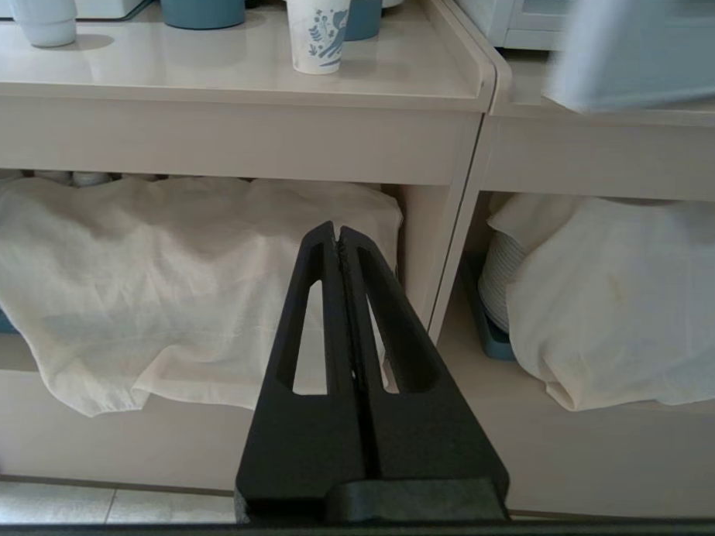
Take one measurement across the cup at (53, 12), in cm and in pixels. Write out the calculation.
Real size ≈ 7.1 cm
Endpoints: (12, 12), (76, 12)
Size in pixels = 76 - 12 = 64 px
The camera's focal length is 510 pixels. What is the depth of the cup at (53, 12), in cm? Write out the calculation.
Depth = focal length × real size / size in pixels = 510 × 7.1 / 64 = 56.6 cm
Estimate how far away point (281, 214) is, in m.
0.820
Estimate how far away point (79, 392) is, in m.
0.833
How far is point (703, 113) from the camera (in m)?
0.494
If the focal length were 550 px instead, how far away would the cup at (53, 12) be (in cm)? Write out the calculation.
Depth = focal length × real size / size in pixels = 550 × 7.1 / 64 = 61.0 cm
